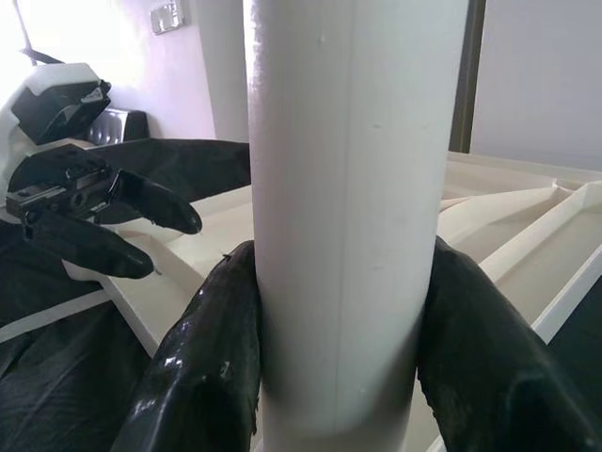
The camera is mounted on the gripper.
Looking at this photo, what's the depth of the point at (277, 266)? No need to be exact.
7 cm.

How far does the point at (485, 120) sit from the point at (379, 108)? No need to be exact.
62 cm.

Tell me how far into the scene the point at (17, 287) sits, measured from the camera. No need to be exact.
34 cm.

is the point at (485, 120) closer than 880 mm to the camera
Yes.

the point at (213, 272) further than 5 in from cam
No.

